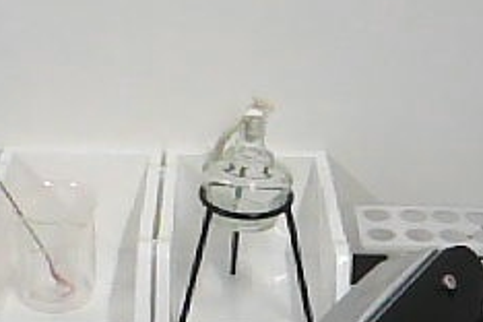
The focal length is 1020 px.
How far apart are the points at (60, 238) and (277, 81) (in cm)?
25.9
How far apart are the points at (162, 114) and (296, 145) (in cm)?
13.1
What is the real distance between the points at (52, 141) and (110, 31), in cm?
12.4
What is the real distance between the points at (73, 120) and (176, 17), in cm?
14.2
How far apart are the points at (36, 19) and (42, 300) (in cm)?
25.8
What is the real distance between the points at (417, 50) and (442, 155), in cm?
10.9
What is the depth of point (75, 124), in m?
0.969
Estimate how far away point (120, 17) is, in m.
0.924
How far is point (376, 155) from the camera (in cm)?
96.7
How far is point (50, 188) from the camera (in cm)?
98.2
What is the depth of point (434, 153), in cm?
96.2
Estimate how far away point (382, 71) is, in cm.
93.3
